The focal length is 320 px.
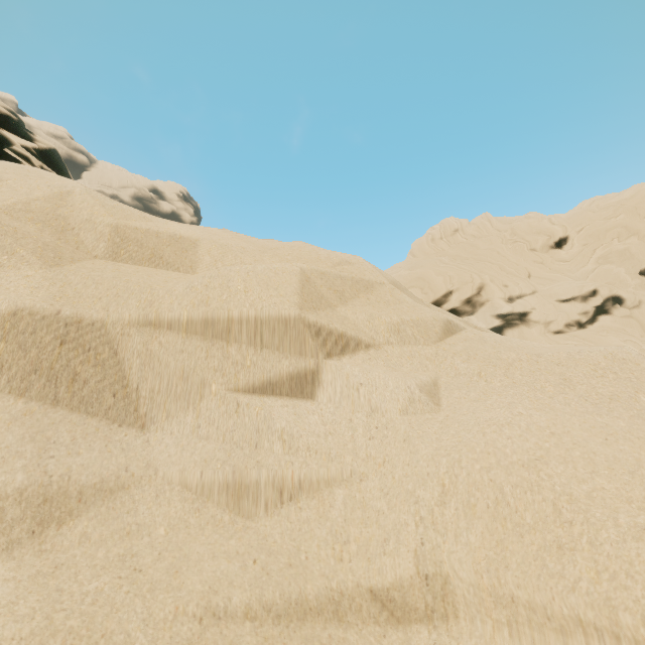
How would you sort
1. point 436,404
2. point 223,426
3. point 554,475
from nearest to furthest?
point 554,475 < point 223,426 < point 436,404

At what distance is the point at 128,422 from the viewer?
0.89 meters

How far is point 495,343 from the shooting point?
1283 millimetres

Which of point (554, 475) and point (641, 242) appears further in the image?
point (641, 242)

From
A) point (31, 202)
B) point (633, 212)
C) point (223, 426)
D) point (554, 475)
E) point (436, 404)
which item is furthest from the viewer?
point (633, 212)

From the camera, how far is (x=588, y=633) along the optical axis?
1.68ft

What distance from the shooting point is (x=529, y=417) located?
0.85 m

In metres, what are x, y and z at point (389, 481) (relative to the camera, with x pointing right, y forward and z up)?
(0.17, 0.82, -0.40)

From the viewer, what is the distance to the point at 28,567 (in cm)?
61

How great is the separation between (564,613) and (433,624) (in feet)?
0.89

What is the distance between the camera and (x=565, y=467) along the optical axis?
0.70 metres

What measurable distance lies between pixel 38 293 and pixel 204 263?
2.05ft

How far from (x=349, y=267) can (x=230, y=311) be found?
889 millimetres

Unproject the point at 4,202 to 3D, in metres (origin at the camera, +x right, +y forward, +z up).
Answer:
(-1.32, 1.34, 0.50)

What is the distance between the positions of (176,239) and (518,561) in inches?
65.2

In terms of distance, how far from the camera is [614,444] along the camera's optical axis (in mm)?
759

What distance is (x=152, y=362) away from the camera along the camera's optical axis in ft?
3.18

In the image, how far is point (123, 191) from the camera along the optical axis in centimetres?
6938

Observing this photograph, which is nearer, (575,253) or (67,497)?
(67,497)

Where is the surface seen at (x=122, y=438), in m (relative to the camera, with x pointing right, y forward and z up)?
(-0.53, 0.85, -0.31)

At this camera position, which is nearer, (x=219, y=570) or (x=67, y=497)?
(x=219, y=570)

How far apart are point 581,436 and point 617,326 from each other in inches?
1632

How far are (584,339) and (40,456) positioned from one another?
3973cm
